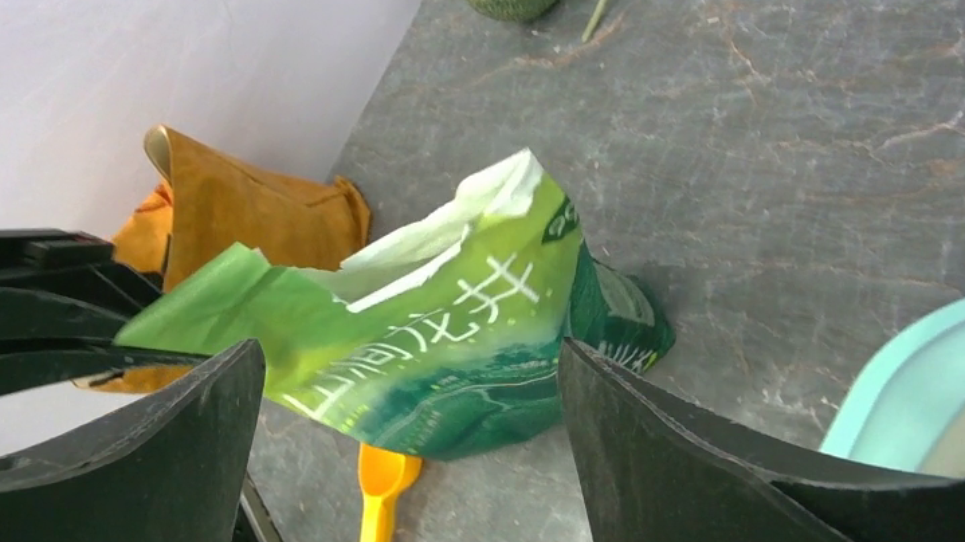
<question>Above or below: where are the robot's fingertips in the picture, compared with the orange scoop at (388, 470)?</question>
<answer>above</answer>
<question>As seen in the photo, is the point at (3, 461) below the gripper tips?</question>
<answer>yes</answer>
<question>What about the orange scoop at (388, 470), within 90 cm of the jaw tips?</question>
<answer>yes</answer>
